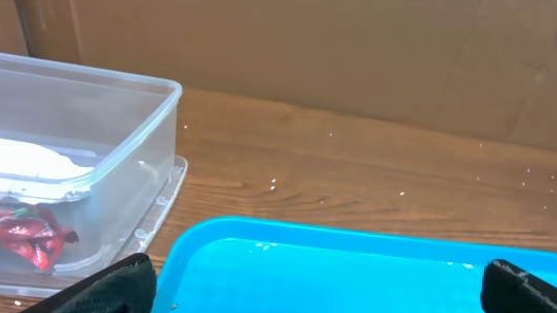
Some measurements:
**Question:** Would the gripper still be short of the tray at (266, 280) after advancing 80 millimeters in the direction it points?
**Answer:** yes

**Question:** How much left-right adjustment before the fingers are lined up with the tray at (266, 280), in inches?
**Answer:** 1.8 inches left or so.

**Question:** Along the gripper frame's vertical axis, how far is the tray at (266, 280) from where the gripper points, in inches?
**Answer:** Move 5.9 inches down.

